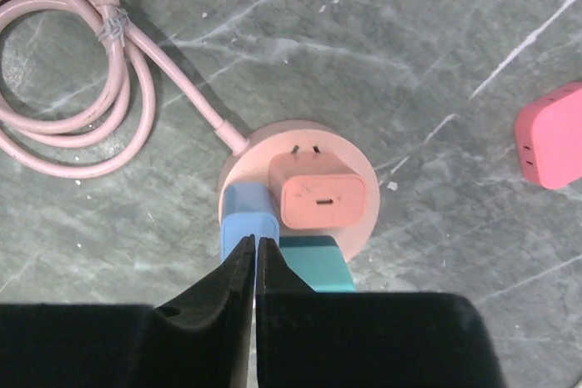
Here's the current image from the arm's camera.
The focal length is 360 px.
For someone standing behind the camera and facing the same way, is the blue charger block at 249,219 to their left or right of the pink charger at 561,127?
Left
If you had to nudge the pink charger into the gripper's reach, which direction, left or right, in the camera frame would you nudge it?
Left
